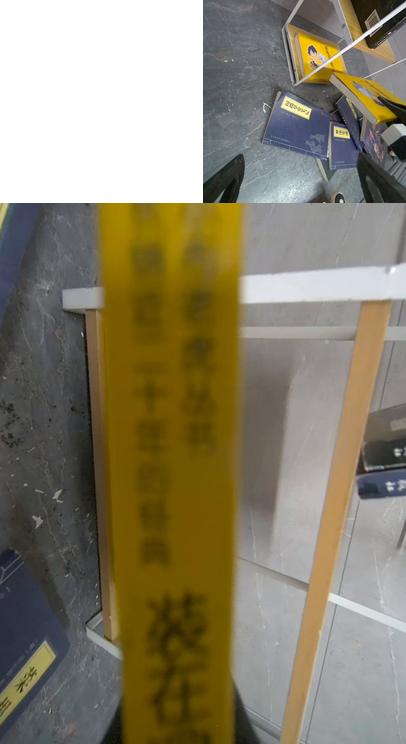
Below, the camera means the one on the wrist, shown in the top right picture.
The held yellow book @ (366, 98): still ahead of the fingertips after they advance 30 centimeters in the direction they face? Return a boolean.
false
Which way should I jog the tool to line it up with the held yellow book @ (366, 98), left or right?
right
